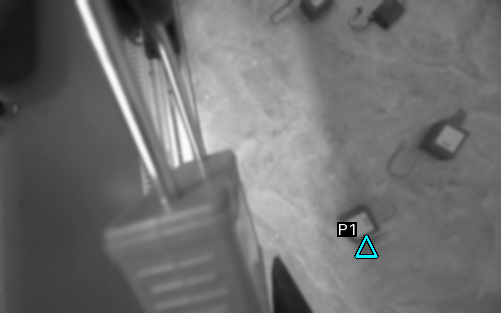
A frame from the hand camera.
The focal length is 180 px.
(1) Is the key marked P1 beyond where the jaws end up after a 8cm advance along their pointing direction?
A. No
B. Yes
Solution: B. Yes
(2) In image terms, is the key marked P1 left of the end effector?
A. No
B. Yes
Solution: A. No
